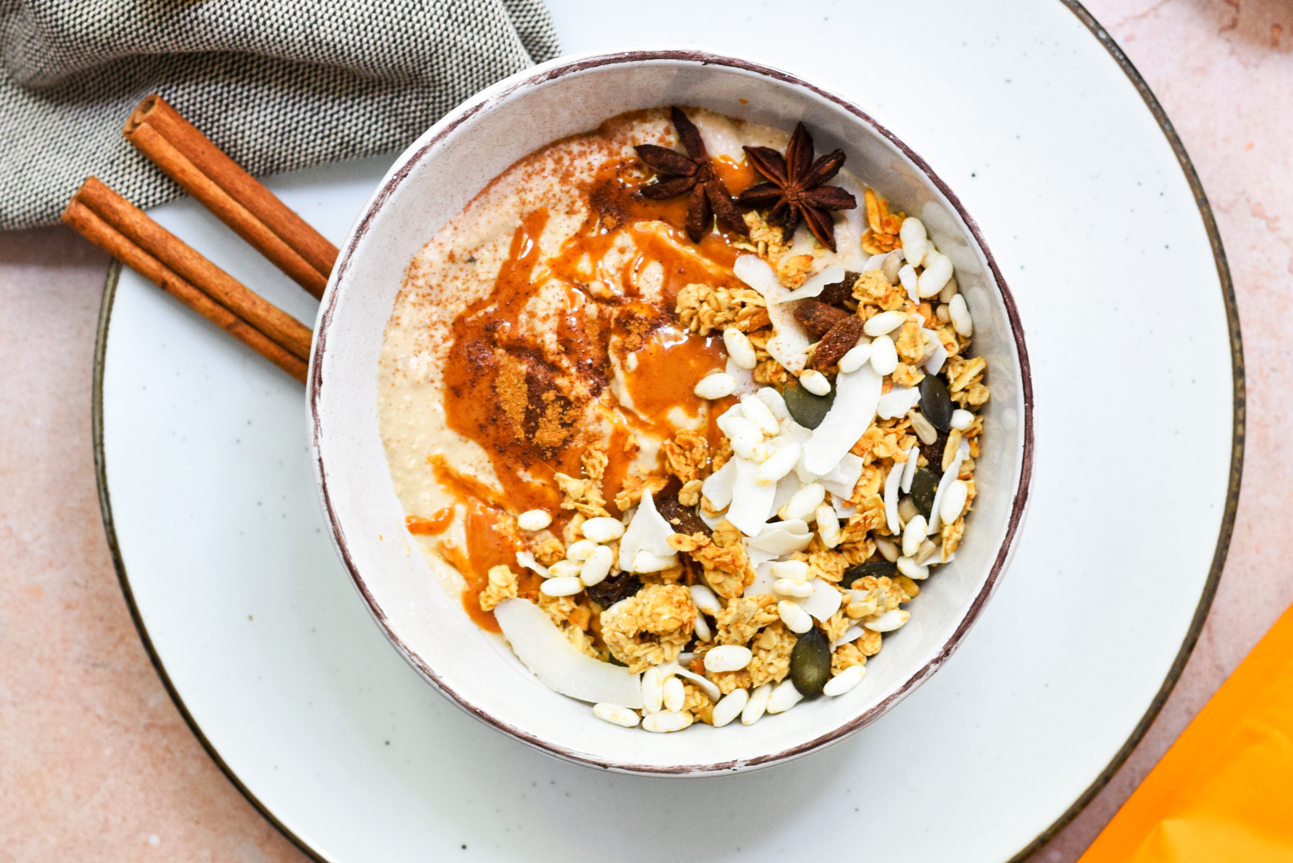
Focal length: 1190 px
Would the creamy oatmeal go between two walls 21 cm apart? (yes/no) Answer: Yes.
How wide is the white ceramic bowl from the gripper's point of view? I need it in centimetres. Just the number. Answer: 14.6
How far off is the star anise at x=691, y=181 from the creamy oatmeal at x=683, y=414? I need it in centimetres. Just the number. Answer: 4.8
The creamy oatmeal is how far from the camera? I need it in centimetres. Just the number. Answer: 24.7
